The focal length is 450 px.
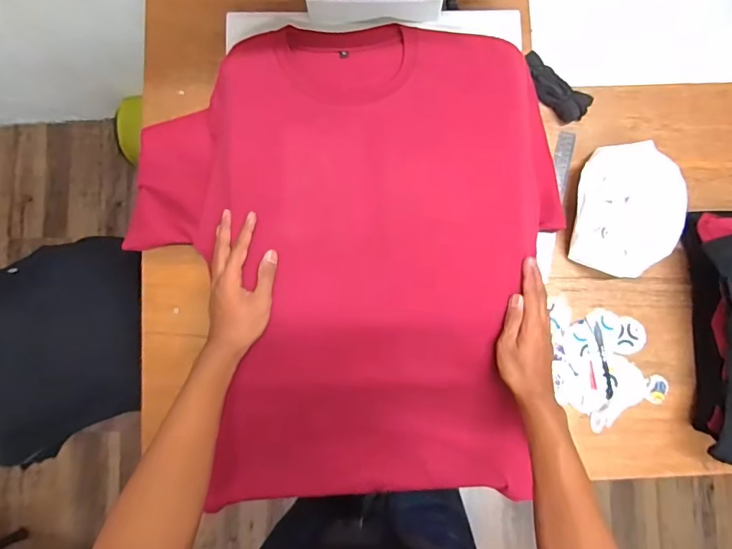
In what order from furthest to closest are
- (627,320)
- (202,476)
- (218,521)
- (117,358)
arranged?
(218,521) > (117,358) > (627,320) > (202,476)

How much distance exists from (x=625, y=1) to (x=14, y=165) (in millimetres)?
1819

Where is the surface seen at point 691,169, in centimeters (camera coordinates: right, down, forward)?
(52.0, -16.8, 69.4)

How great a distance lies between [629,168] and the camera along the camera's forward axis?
661 millimetres

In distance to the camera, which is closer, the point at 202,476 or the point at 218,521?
the point at 202,476

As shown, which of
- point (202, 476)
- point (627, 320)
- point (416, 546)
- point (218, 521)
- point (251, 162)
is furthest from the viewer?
point (218, 521)

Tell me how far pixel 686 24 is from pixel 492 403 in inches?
27.19

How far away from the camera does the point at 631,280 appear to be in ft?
2.216

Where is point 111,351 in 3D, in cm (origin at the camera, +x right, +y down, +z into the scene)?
(-56.7, 17.3, 102.1)

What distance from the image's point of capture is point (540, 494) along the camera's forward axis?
1.558 ft

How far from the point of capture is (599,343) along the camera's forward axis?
674mm

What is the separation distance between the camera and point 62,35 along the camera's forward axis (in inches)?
60.49

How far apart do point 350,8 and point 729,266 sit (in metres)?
0.625

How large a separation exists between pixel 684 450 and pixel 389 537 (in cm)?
47.4

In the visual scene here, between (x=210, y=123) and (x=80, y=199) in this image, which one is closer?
(x=210, y=123)

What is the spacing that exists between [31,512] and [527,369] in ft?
5.437

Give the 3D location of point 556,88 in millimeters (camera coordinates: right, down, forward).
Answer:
(293, -285, 673)

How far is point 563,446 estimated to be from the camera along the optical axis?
484 millimetres

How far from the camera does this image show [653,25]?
0.733 metres

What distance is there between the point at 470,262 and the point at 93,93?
1713 millimetres

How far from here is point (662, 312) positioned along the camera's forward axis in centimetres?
67.8

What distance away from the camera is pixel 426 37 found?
60.0 centimetres
